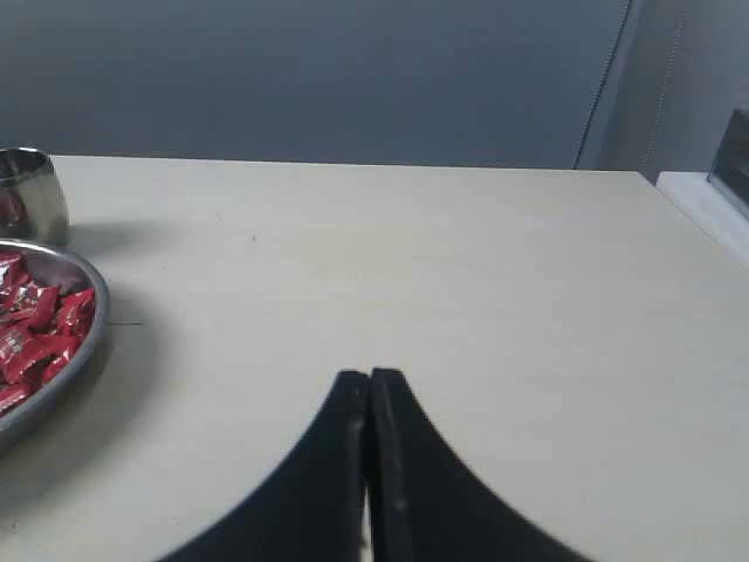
From the tips of the fingers, how far forward along the approach axis is the small steel cup?
Answer:
~13.4 inches
How far do I need to slide sideways to line up with the small steel cup?
Answer:
left 10.2 inches
